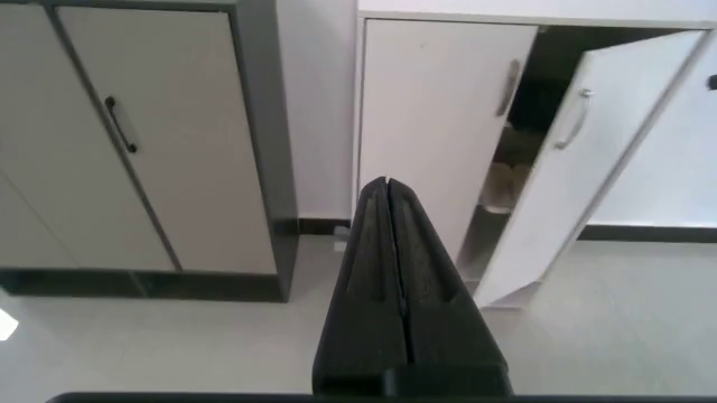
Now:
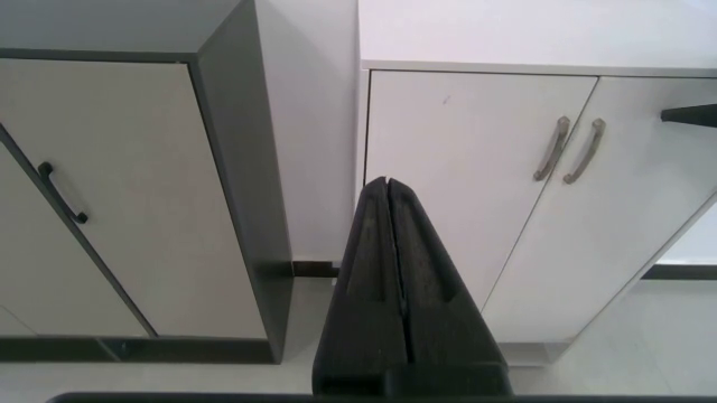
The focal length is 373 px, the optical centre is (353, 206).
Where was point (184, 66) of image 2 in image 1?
[225, 15]
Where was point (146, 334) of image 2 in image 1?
[173, 268]
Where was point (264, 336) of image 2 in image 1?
[275, 272]
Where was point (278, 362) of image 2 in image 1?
[285, 300]
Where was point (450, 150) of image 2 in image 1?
[428, 88]
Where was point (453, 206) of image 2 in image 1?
[432, 140]
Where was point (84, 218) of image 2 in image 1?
[134, 149]
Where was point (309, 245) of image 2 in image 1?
[314, 204]
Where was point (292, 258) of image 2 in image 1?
[299, 215]
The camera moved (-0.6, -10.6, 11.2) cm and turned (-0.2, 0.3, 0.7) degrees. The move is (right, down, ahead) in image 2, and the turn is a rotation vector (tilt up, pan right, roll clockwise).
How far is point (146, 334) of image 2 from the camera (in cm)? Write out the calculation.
Same point in image 1: (173, 268)
Lens distortion: small
With the camera's turn undone = (173, 268) rotated by (0.2, -0.3, -0.7) degrees = (171, 269)
Disparity in y = 269 − 334 = -65 px
Pixels from centre = 269 − 206 = 63 px
Depth = (focal length × move down − pixels from centre × move ahead) / disparity = (373 × (-10.6) − 63 × 11.2) / (-65) = (-3953.8 − 705.6) / (-65) = -4659.4 / (-65) = 71.7 cm
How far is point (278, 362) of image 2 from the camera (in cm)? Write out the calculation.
Same point in image 1: (285, 300)
Lens distortion: small
With the camera's turn undone = (285, 300) rotated by (0.2, -0.3, -0.7) degrees = (284, 300)
Disparity in y = 300 − 362 = -62 px
Pixels from centre = 300 − 206 = 94 px
Depth = (focal length × move down − pixels from centre × move ahead) / disparity = (373 × (-10.6) − 94 × 11.2) / (-62) = (-3953.8 − 1052.8) / (-62) = -5006.6 / (-62) = 80.8 cm
